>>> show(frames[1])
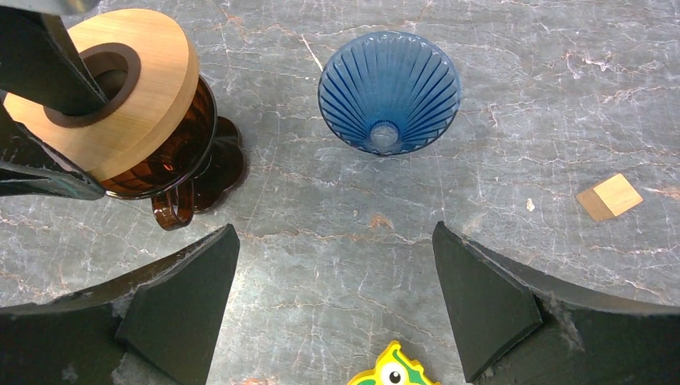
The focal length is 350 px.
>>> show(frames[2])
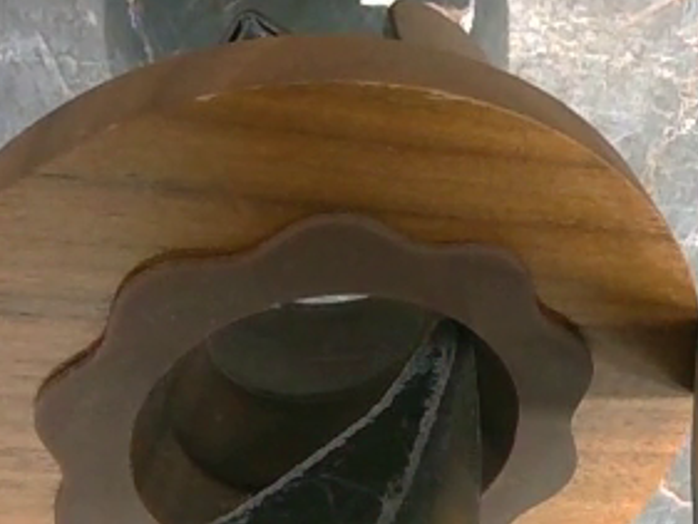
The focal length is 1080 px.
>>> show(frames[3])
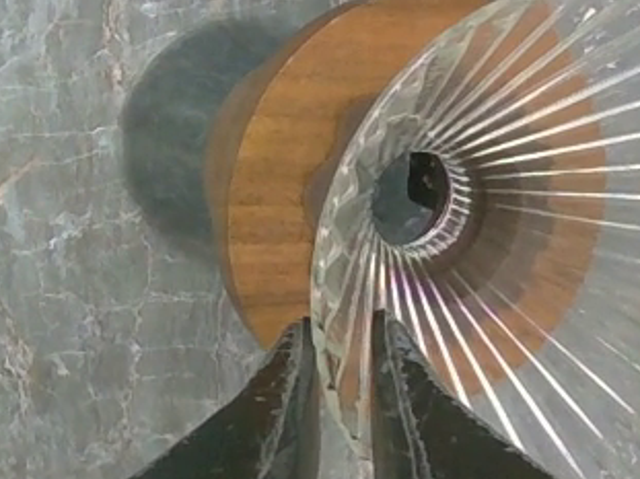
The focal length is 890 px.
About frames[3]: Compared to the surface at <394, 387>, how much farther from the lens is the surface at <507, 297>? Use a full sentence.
The extra depth of the surface at <507, 297> over the surface at <394, 387> is 9.4 centimeters.
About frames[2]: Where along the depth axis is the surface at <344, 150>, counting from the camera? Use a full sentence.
The camera's distance to the surface at <344, 150> comes out to 11.7 centimeters.
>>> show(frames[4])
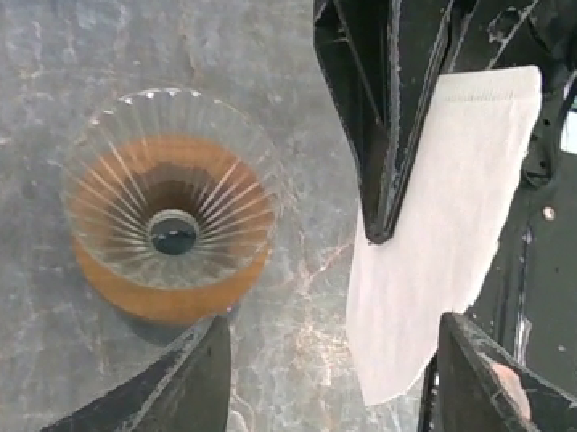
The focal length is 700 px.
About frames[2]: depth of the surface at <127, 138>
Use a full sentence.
The camera's distance to the surface at <127, 138> comes out to 11.5 centimeters.
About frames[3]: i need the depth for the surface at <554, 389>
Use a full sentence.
Relative to the camera, the surface at <554, 389> sits at a depth of 19.1 centimeters.
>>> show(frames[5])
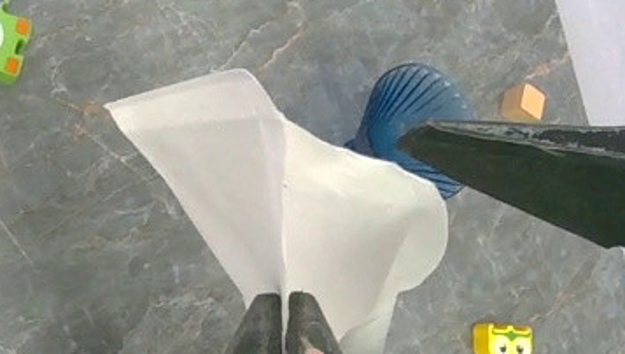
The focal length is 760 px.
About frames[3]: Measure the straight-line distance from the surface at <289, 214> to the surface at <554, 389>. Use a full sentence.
The direct distance between the surface at <289, 214> and the surface at <554, 389> works out to 6.9 centimeters.
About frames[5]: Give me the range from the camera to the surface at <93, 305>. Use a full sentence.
The camera depth at the surface at <93, 305> is 45.1 centimeters.
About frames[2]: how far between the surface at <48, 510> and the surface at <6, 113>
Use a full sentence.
From the surface at <48, 510> to the surface at <6, 113> it is 15.2 centimeters.
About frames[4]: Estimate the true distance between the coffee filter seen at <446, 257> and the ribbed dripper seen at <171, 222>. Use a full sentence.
Between the coffee filter seen at <446, 257> and the ribbed dripper seen at <171, 222>, the distance is 20.5 centimeters.
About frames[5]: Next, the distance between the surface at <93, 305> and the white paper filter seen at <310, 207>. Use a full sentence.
The actual distance between the surface at <93, 305> and the white paper filter seen at <310, 207> is close to 32.7 centimeters.
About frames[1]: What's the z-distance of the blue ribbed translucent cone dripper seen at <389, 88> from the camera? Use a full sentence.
The blue ribbed translucent cone dripper seen at <389, 88> has a depth from the camera of 27.6 centimeters.
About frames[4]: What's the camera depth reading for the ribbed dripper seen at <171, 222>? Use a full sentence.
The estimated depth of the ribbed dripper seen at <171, 222> from the camera is 36.8 centimeters.
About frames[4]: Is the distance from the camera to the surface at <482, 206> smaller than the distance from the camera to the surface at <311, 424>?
yep
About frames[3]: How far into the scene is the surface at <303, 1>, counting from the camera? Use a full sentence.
The camera is separated from the surface at <303, 1> by 33.0 centimeters.
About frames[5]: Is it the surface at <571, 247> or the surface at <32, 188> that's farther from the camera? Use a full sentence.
Of the surface at <571, 247> and the surface at <32, 188>, the one with the larger depth is the surface at <571, 247>.
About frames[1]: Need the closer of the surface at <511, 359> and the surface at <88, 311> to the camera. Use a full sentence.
The surface at <511, 359> and the surface at <88, 311> differ in depth, and the closer of them is the surface at <88, 311>.
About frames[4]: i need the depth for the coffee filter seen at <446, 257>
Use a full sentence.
The estimated depth of the coffee filter seen at <446, 257> from the camera is 19.2 centimeters.
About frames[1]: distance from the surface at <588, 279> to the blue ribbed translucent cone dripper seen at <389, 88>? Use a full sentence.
The straight-line distance between the surface at <588, 279> and the blue ribbed translucent cone dripper seen at <389, 88> is 21.5 centimeters.
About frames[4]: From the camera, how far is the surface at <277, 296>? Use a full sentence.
The camera sees the surface at <277, 296> at a depth of 49.8 centimeters.
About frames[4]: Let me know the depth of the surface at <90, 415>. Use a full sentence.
The surface at <90, 415> appears at a camera distance of 9.3 centimeters.
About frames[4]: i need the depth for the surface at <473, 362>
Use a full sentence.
The depth of the surface at <473, 362> is 11.0 centimeters.
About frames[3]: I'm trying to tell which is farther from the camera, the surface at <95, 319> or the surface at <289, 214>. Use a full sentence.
As for the surface at <95, 319> and the surface at <289, 214>, the farther away is the surface at <95, 319>.
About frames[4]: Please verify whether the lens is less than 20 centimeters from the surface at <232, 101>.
nope
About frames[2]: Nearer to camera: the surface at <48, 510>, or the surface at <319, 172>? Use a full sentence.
Looking at the surface at <48, 510> and the surface at <319, 172>, the camera sits closer to the surface at <319, 172>.
